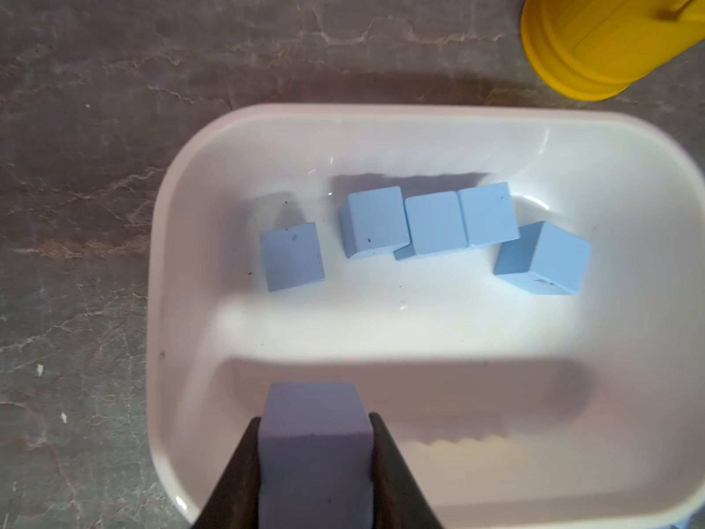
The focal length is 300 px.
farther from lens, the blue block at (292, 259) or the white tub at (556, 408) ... white tub
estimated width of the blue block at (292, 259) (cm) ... 3.0
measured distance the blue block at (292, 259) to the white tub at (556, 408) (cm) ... 18.2
